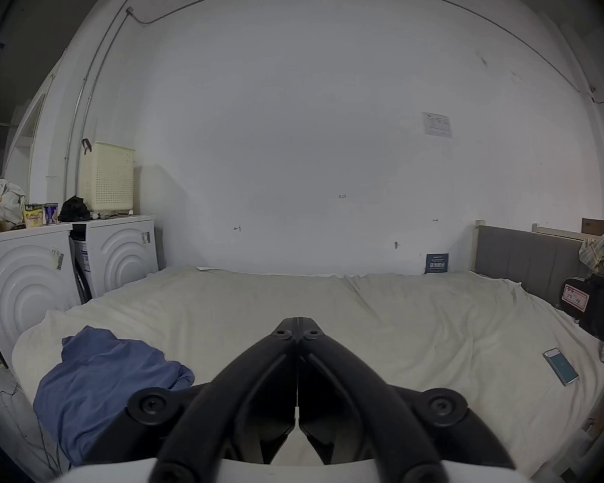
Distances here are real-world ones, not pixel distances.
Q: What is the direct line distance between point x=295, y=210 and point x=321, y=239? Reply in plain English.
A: Looks like 22.8 centimeters.
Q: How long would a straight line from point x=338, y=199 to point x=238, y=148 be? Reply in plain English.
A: It comes to 70.7 centimeters.
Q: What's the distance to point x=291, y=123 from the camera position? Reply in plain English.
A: 114.1 centimeters or so.
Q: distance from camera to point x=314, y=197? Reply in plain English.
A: Point x=314, y=197 sits about 119.6 centimeters away.
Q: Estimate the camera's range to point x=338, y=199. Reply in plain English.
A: Point x=338, y=199 sits about 118.4 centimeters away.
